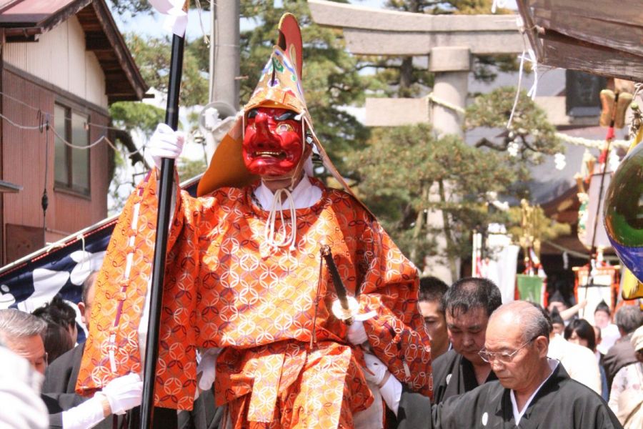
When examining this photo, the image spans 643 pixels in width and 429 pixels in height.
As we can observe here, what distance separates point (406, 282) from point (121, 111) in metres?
16.1

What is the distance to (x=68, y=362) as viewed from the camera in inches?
310

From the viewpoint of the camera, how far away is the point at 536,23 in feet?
18.5

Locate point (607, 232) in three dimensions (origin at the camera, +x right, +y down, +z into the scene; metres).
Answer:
(1.05, 0.07, 6.19)

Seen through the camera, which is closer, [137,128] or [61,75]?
[61,75]

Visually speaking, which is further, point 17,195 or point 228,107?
point 17,195

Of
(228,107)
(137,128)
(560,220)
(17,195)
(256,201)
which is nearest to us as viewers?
(256,201)

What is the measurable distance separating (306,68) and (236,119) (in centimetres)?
1813

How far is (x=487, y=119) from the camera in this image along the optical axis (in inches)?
1027

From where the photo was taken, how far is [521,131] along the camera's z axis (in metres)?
26.6

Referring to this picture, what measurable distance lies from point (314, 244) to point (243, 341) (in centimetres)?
58

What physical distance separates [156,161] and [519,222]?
82.9 ft

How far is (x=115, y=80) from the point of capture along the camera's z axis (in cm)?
2048

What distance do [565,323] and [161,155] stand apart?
12711 mm

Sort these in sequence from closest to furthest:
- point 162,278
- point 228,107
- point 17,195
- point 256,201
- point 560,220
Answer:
point 162,278
point 256,201
point 228,107
point 17,195
point 560,220

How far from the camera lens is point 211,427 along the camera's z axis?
813cm

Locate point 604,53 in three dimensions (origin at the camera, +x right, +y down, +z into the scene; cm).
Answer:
(102, -58, 610)

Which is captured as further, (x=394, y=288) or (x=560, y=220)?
(x=560, y=220)

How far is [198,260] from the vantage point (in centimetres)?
741

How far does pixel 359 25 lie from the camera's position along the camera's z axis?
85.5 feet

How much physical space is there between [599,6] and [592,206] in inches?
345

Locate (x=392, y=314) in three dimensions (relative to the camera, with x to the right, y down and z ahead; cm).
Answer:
(32, 45, 760)

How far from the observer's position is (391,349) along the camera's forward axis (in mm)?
7509
